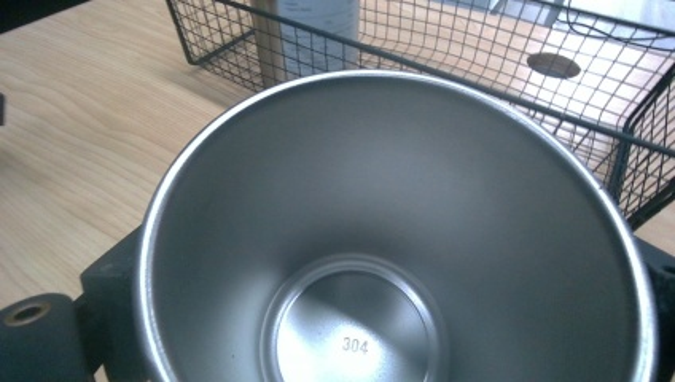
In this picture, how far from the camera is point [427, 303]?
11.5 cm
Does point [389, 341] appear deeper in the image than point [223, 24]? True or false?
false
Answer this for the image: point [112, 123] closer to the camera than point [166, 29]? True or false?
true
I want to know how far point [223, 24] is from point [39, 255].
31.1 cm
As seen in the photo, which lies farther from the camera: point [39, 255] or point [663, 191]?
point [39, 255]
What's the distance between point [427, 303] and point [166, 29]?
43.1 cm
